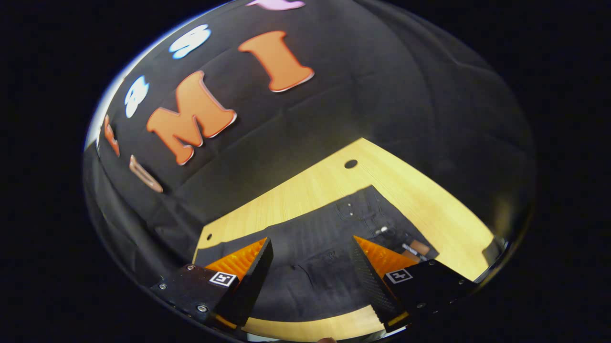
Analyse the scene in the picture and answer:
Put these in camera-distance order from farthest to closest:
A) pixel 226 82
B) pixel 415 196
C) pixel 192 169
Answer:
pixel 192 169 → pixel 226 82 → pixel 415 196

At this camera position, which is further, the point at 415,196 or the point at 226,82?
the point at 226,82

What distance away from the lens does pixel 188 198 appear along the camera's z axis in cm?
63.3

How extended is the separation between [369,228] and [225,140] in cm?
55.8

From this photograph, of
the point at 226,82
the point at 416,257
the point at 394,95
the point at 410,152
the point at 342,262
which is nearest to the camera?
the point at 416,257

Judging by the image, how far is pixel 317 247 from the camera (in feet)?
1.08

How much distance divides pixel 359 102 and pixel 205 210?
0.98m

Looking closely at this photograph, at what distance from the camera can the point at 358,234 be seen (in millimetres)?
306

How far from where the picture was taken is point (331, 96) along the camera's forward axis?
492 mm

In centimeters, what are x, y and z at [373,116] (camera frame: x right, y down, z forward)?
(29.2, -29.5, 57.0)

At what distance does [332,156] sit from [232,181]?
18.59 inches

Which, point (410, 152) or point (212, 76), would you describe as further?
point (410, 152)

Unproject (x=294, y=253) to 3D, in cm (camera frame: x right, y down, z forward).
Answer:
(-3.1, 22.8, 34.6)

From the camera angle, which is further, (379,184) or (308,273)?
(379,184)

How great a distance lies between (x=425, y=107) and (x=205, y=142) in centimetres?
87.3

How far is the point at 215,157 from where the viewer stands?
527 millimetres

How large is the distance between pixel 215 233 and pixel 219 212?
0.460 feet

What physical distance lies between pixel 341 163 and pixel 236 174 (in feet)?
1.45

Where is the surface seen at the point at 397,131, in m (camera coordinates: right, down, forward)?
(0.411, -0.227, 0.569)

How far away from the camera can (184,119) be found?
1.265 ft

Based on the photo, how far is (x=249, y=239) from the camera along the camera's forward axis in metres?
0.49

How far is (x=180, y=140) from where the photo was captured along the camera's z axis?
428 millimetres

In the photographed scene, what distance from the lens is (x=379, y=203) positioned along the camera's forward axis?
0.35 metres
